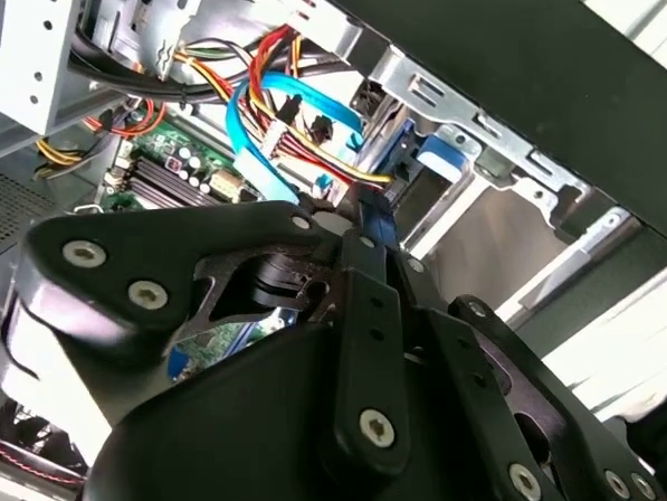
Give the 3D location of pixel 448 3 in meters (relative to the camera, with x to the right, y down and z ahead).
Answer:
(0.031, -0.067, 0.118)

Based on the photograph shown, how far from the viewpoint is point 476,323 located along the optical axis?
117mm

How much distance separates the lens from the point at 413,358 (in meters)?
0.10

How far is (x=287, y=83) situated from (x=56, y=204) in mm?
244

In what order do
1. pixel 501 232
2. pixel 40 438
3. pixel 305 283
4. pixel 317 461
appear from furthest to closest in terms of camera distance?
pixel 40 438, pixel 501 232, pixel 305 283, pixel 317 461

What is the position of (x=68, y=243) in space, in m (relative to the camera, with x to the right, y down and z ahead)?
(-0.044, -0.001, 0.073)

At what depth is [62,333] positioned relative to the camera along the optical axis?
70mm

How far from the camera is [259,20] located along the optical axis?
0.933 feet

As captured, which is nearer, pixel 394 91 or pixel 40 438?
pixel 394 91

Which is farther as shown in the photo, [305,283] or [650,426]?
[650,426]

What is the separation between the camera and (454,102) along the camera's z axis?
13.7 cm

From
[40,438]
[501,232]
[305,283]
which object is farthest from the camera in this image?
[40,438]

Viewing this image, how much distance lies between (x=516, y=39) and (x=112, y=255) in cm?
11.6

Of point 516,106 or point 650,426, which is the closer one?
point 516,106

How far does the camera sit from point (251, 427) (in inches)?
2.57

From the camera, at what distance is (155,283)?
7.5 cm

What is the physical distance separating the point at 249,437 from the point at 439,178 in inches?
5.04

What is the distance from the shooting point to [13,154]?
1.137ft

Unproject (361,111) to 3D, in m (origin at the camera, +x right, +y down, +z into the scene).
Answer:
(0.017, -0.084, 0.266)

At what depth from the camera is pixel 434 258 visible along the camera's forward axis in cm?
33.8

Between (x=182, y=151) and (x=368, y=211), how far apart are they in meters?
0.22

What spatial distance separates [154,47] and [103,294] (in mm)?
229

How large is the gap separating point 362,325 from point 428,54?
8.5cm
